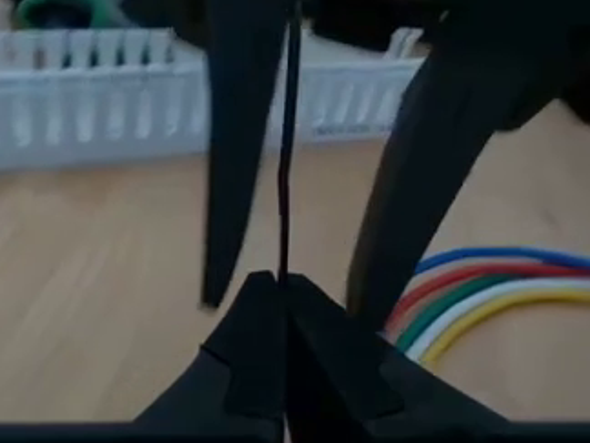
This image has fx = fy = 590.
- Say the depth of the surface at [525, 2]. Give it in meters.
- 0.10 m
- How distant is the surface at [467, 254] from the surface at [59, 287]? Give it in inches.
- 7 in
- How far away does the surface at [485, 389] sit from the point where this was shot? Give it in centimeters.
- 22 cm
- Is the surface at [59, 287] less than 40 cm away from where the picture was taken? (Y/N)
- Y
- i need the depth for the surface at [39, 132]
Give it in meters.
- 0.26 m
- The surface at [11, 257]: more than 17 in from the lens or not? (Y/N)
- N
